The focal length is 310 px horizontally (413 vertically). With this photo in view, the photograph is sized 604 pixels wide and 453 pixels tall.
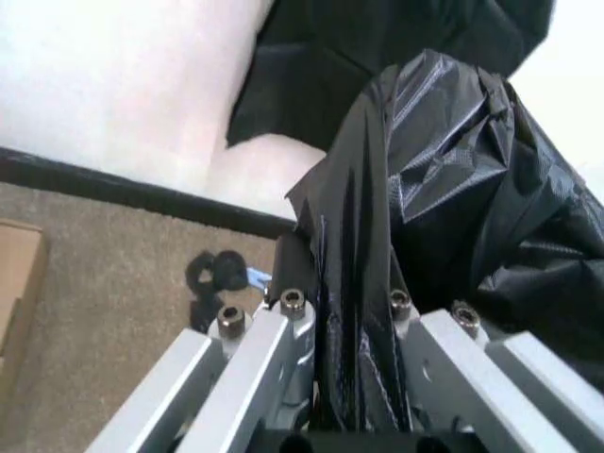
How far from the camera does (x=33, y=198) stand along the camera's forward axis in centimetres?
43.6

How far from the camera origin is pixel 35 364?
36.9 cm

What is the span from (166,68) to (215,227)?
25.8cm

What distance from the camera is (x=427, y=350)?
76mm

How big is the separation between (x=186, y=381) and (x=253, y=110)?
318mm

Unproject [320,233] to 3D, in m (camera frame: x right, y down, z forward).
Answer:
(0.007, 0.001, 0.114)

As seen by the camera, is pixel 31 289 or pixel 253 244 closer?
pixel 31 289

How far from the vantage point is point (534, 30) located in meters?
0.342

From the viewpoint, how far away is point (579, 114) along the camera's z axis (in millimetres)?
503

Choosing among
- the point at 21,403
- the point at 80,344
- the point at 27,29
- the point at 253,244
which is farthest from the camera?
the point at 253,244

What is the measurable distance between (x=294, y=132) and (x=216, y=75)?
4.64 inches

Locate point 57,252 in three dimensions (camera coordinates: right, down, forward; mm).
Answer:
(-344, 25, 427)

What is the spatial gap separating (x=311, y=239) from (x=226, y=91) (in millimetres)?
320

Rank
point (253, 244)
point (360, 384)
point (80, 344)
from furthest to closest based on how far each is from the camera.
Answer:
point (253, 244)
point (80, 344)
point (360, 384)

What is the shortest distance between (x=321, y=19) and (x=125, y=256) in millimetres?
387

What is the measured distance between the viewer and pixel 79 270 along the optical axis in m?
0.433

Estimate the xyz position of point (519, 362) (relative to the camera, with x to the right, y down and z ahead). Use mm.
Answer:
(49, 23, 69)

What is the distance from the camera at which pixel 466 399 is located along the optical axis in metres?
0.063

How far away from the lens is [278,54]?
315 millimetres

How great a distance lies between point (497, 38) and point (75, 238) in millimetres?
591

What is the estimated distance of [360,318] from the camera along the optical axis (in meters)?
0.095

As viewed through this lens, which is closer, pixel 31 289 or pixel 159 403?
pixel 159 403

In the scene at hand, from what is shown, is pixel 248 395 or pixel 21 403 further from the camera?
pixel 21 403
